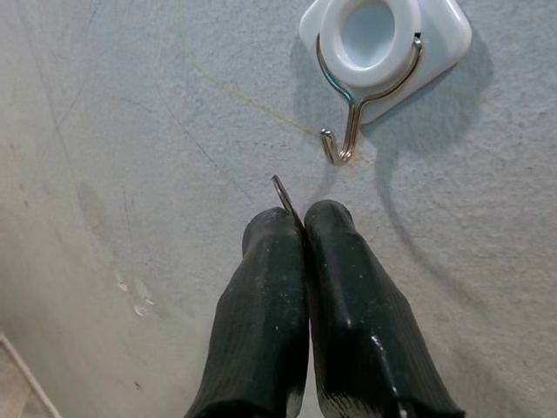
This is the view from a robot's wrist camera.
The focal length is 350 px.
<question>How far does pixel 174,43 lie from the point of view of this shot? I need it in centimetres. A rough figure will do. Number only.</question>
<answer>17</answer>
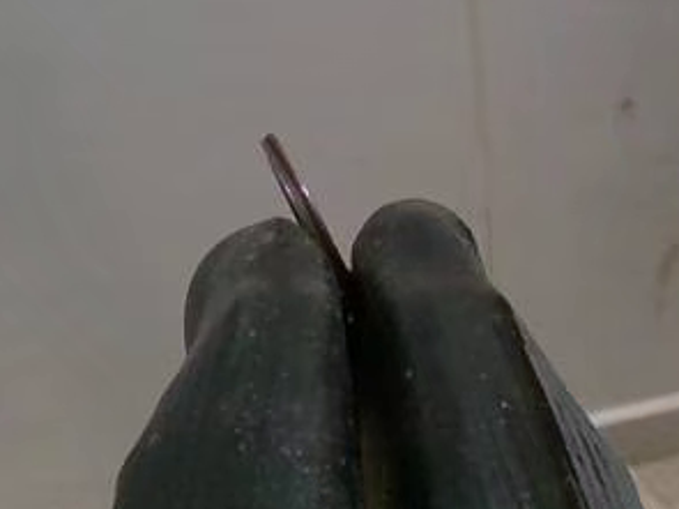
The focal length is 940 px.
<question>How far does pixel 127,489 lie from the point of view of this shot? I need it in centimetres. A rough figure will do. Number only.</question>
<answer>6</answer>
